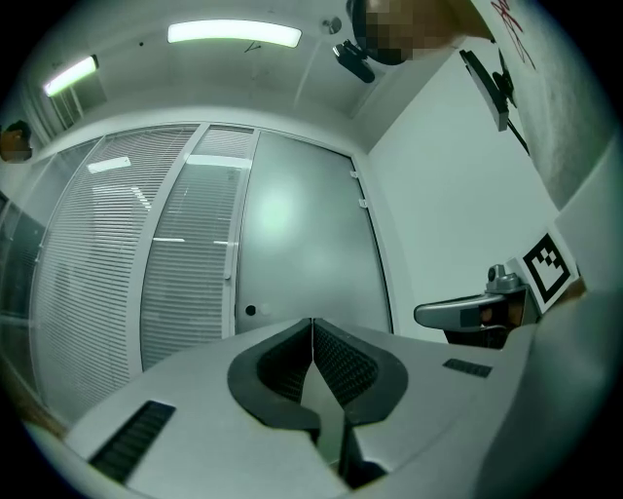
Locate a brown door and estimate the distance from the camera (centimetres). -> I'd need a view that shows the brown door, and this one doesn't.
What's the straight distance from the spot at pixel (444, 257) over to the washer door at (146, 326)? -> I don't see any washer door in this image.
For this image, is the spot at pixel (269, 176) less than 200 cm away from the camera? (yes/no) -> yes
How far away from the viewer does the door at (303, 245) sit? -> ~76.8 cm
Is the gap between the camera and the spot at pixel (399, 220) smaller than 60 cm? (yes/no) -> no
